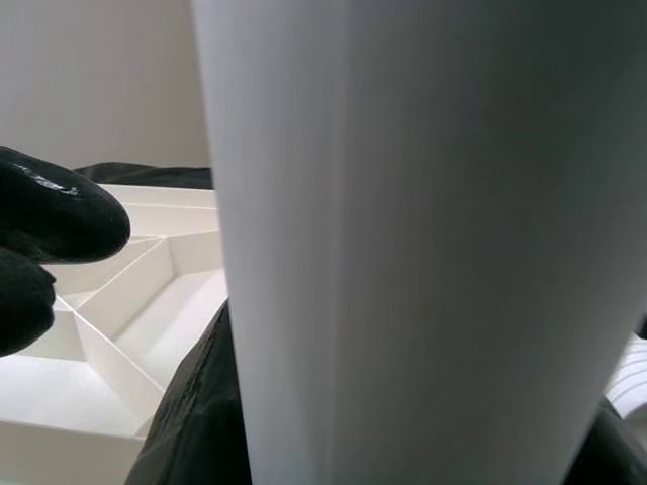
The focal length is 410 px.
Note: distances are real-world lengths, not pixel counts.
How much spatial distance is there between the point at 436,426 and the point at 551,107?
0.046m

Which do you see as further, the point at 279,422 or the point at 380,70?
the point at 279,422

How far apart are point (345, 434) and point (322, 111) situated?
0.048 meters

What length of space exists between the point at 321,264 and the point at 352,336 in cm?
1.1

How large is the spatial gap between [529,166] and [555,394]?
37 millimetres

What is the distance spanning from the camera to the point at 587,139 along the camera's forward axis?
0.046 m

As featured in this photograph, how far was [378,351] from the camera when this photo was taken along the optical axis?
0.186ft

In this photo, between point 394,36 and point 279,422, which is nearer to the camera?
point 394,36

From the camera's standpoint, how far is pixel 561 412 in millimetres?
64

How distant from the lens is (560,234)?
0.051 m

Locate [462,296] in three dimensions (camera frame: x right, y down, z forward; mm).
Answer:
(18, 8, 53)

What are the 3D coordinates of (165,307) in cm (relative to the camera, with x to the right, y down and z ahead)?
(-14.9, 6.6, 38.5)

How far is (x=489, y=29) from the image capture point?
0.043 metres

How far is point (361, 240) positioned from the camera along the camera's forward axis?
2.05 inches

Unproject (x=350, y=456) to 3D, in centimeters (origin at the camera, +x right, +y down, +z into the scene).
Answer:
(0.4, 3.4, 6.4)

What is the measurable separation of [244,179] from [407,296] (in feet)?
0.093

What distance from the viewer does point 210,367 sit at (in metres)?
0.070

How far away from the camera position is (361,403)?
2.37 inches

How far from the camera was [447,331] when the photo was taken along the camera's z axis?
0.055m

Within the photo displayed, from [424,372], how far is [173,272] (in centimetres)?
40.8
